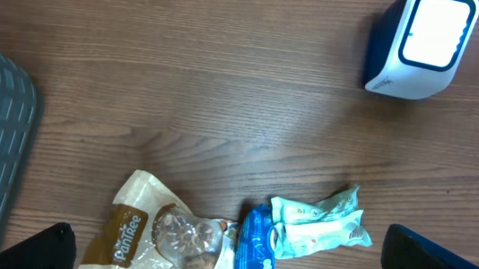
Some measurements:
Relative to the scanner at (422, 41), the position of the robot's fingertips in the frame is lower.
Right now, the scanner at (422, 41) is 37.1 cm from the gripper tips.
